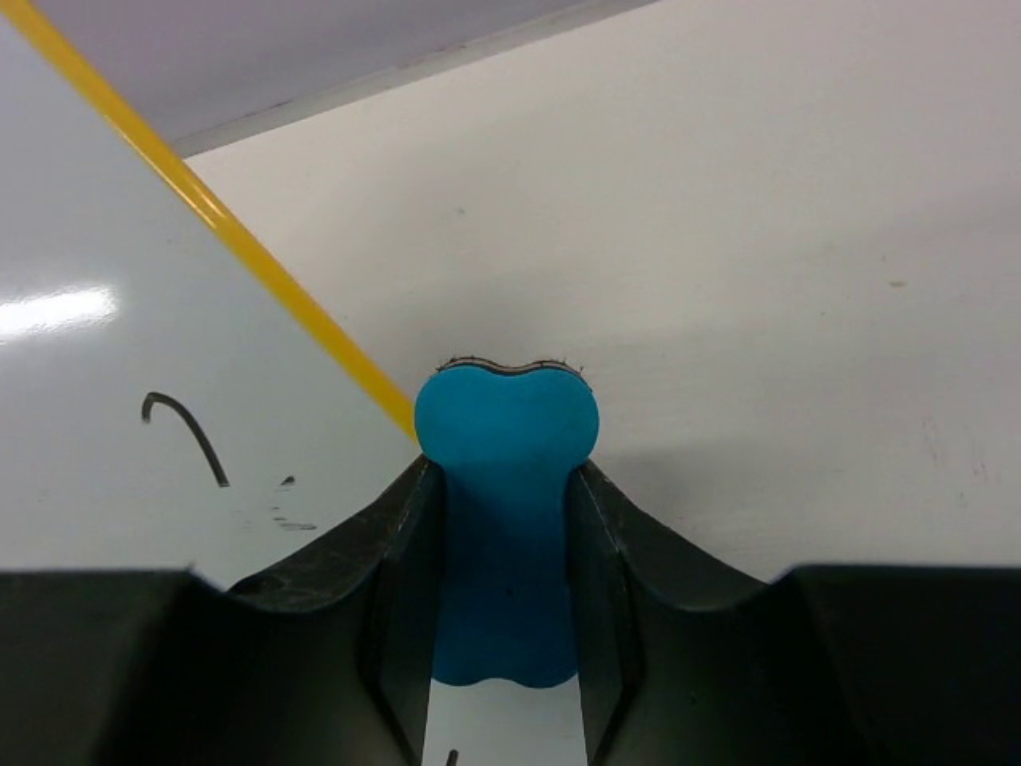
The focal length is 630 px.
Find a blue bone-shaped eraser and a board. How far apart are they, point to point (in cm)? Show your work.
Blue bone-shaped eraser: pixel (504, 527), depth ~ 13.2 cm
Board: pixel (144, 335), depth ~ 14.9 cm
Offset across the image ~ 9.6 cm
Depth offset = 14.9 - 13.2 = 1.7 cm
Total distance = sqrt(offset across the image**2 + depth offset**2) = sqrt(9.6**2 + 1.7**2) = 9.7 cm
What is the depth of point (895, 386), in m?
0.199
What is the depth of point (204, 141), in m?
0.394
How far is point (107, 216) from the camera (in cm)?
13.7
